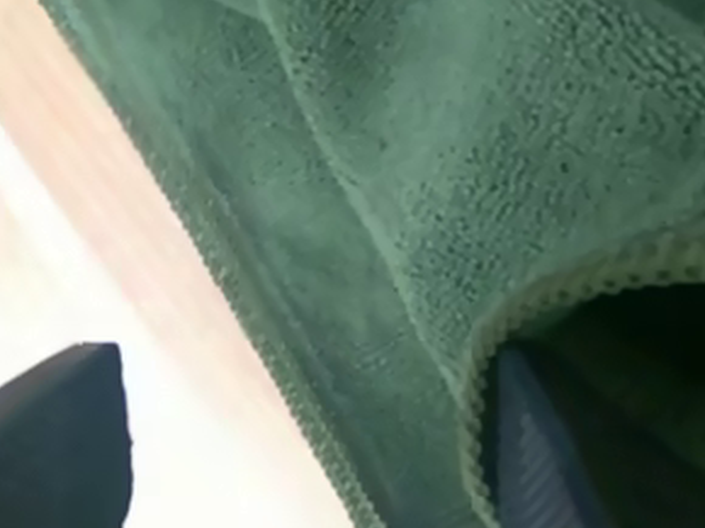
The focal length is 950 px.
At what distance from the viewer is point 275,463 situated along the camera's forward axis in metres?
0.260

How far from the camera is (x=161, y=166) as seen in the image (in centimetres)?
24.6

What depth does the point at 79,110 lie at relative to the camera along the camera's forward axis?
267 mm

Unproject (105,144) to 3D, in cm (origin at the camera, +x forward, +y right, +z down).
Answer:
(26.5, -6.8, -3.4)

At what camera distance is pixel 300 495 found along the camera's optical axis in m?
0.258

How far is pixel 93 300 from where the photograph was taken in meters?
0.274

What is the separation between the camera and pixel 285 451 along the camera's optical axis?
25.8 centimetres

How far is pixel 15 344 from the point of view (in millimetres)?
287

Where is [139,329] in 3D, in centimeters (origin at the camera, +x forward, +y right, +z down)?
(27.0, -5.8, 1.7)

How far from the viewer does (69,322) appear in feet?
0.914

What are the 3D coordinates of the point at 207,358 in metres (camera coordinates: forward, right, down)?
(0.263, -0.039, 0.025)

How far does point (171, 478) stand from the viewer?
0.273 meters
